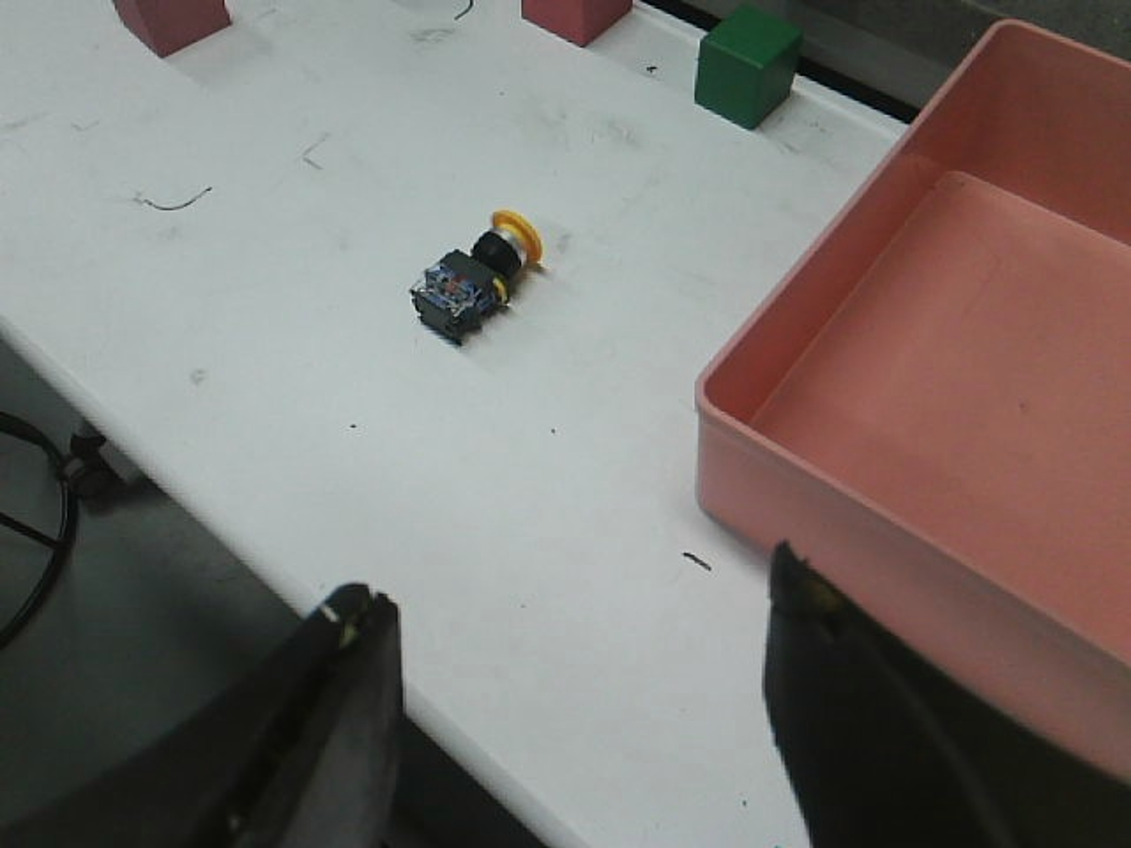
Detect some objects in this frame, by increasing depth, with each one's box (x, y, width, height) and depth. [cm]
pink plastic bin: [698, 21, 433, 762], 45.9 cm
green cube: [695, 7, 107, 122], 54.1 cm

